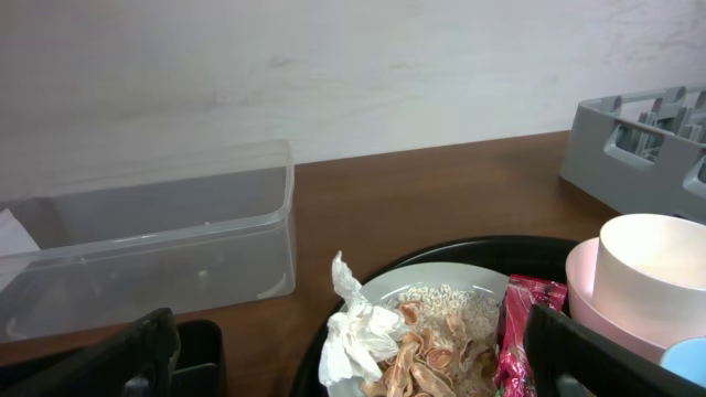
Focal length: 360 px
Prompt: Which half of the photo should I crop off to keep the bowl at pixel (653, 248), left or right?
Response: Left.

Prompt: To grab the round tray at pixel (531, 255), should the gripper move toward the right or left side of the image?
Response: Right.

